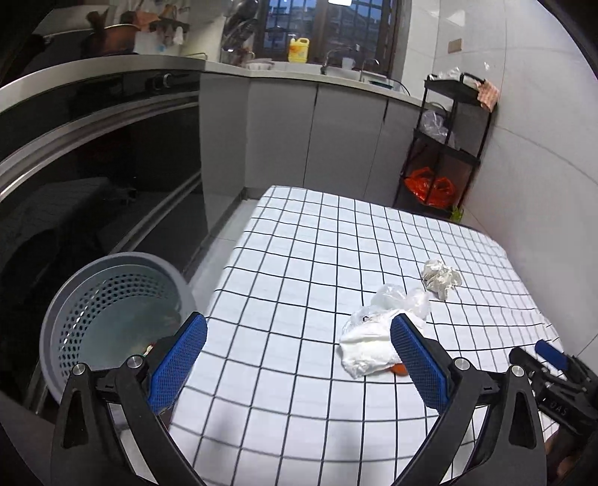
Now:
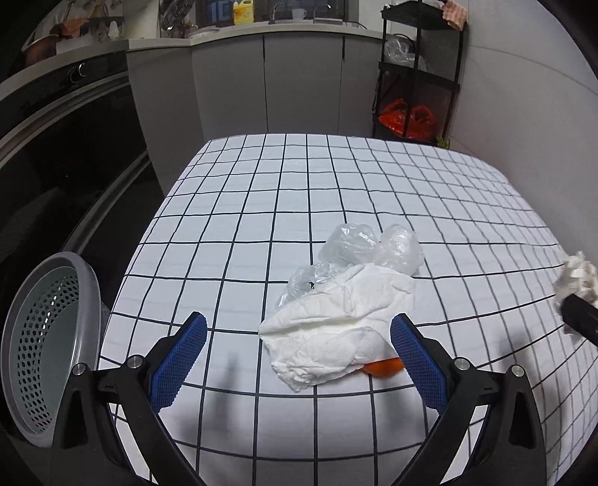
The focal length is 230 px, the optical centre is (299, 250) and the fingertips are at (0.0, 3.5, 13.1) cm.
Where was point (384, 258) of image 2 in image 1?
[409, 307]
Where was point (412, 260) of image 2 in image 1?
[424, 310]
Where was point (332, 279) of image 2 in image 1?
[381, 315]
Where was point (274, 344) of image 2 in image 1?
[347, 348]
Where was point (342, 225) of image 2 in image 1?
[387, 284]
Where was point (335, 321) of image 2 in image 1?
[383, 338]
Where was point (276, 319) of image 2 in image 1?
[350, 334]
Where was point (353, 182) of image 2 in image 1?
[389, 250]
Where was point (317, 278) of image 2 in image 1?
[370, 314]
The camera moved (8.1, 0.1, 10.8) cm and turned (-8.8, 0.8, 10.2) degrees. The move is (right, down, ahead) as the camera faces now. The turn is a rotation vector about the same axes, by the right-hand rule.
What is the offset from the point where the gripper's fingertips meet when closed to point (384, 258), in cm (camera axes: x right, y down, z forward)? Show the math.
Same point in image 1: (409, 307)
Lens distortion: too large to triangulate
Depth ≈ 16.8 cm
Right of the camera ≈ 6.5 cm
Down from the camera ≈ 0.7 cm
Offset = (right, down, depth) − fingertips = (6.5, 0.7, 16.8) − (0.0, 3.5, 13.1) = (6.5, -2.8, 3.7) cm
Would closing now pinch that exact spot? no
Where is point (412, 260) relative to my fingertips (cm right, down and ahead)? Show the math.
Same point in image 1: (424, 310)
Lens distortion: too large to triangulate
Depth ≈ 17.2 cm
Right of the camera ≈ 9.2 cm
Down from the camera ≈ 0.8 cm
Offset = (right, down, depth) − fingertips = (9.2, 0.8, 17.2) − (0.0, 3.5, 13.1) = (9.2, -2.7, 4.1) cm
Would closing now pinch that exact spot? no
